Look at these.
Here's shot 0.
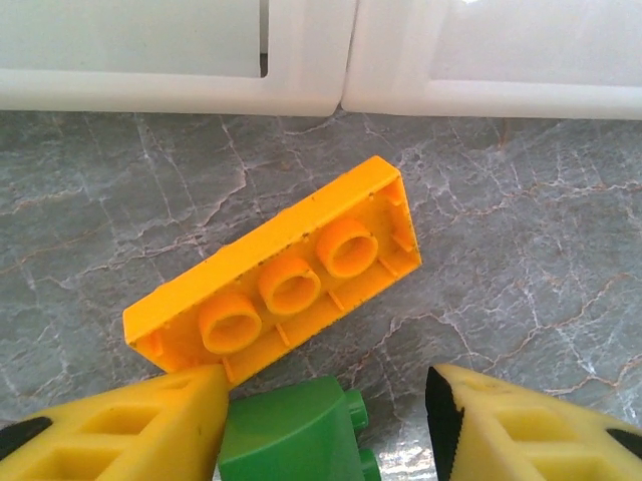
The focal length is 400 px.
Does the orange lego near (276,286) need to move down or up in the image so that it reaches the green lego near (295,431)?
down
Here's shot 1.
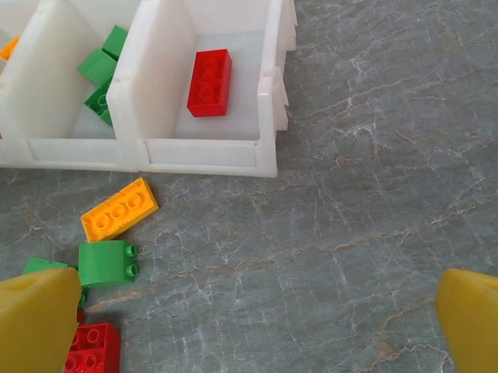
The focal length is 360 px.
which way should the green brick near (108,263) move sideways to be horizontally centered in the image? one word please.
right
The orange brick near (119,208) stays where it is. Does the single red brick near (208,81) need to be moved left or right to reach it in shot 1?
left
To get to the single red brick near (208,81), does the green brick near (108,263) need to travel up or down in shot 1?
up
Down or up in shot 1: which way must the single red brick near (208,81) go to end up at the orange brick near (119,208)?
down
